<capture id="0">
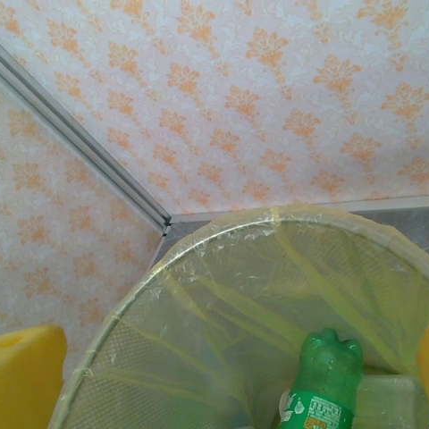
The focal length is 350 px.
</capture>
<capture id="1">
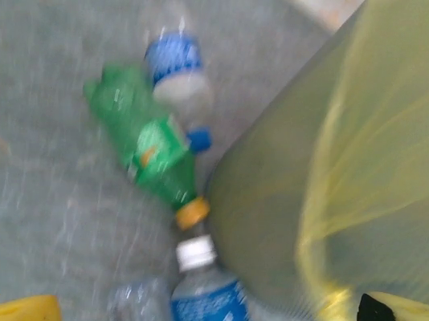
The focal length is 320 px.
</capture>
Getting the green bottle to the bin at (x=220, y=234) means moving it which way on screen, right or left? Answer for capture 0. Left
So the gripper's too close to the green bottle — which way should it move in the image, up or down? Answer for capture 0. Up
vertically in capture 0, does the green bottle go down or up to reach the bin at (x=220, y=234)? Up
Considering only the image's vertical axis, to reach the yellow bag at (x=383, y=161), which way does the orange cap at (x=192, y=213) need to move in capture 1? Up
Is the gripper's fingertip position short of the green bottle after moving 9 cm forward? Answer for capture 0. Yes
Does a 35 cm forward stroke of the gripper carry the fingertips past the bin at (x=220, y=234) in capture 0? Yes
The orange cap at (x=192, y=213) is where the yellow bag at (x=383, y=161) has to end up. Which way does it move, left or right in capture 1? Left
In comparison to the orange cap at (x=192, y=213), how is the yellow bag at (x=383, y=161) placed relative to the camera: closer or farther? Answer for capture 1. Closer
